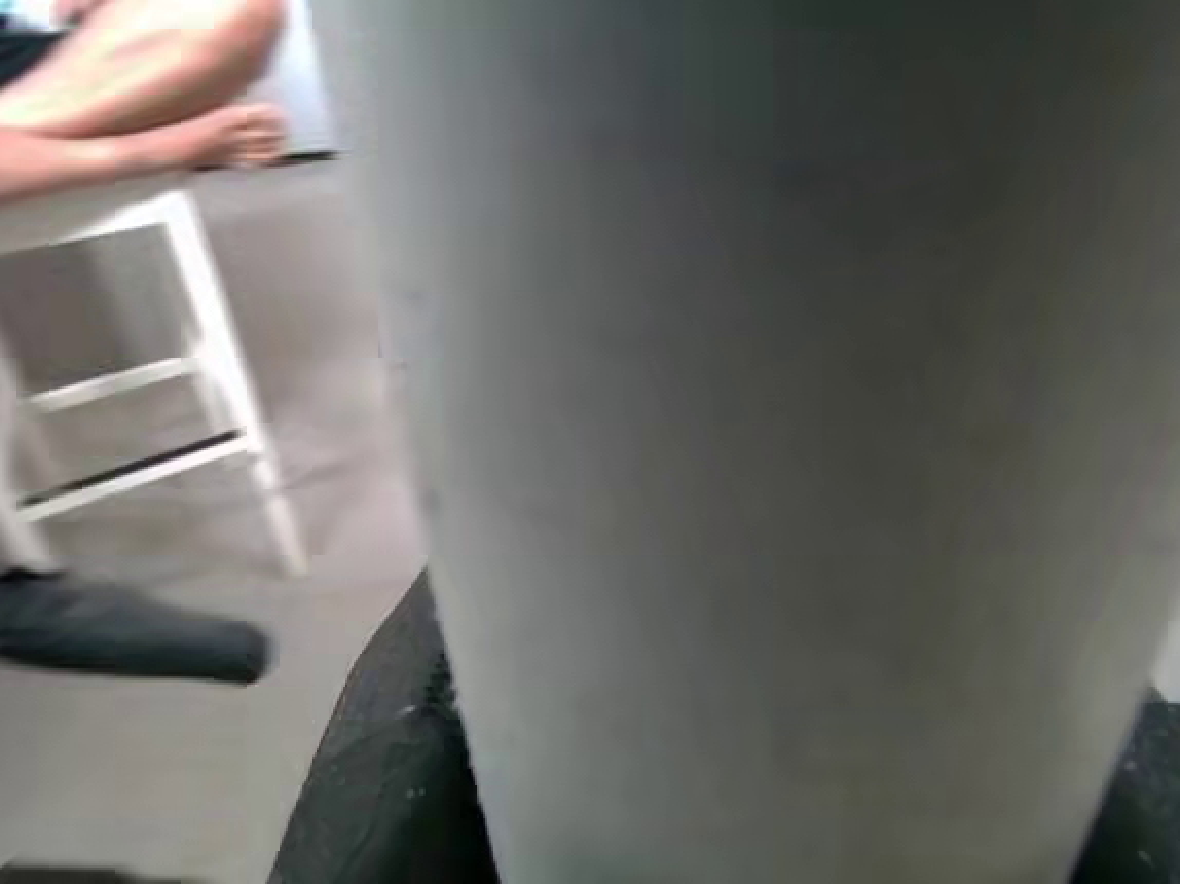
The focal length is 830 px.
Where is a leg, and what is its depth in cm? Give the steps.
Pixel: (173, 50)
Edges: (105, 9), (168, 122)
Size in pixels = sqrt((168 - 105)**2 + (122 - 9)**2) = 129 px
True size ~ 14.2 cm
Depth = focal length * true size / size in pixels = 830 * 14.2 / 129 = 91.4 cm
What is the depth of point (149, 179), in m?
0.98
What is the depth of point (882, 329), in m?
0.04
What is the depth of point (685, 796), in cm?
5.4
